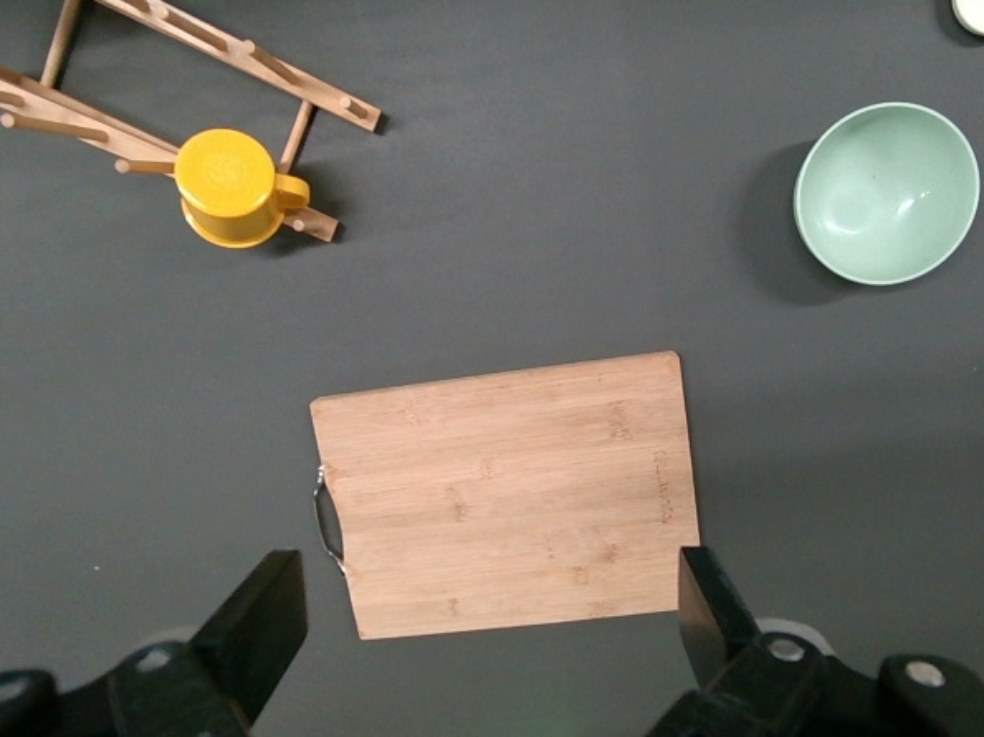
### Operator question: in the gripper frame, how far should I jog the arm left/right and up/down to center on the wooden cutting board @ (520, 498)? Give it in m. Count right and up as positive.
-0.003, -0.110

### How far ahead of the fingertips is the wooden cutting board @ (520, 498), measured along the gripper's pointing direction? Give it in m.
0.408

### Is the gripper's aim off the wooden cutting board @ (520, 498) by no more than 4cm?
No.

